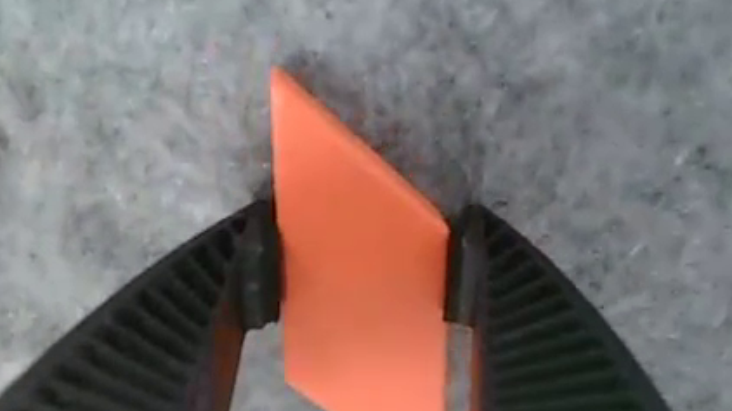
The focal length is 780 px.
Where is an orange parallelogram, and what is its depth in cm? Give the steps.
Location: (359, 273)
Edge pixels: (283, 282), (446, 273)
Apparent span = √((446 − 283)² + (282 − 273)²) = 163 px
True span ≈ 2.4 cm
Depth = focal length × true span ÷ apparent span = 780 × 2.4 ÷ 163 = 11.5 cm
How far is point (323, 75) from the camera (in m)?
0.12
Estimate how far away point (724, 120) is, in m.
0.12
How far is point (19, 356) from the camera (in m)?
0.13
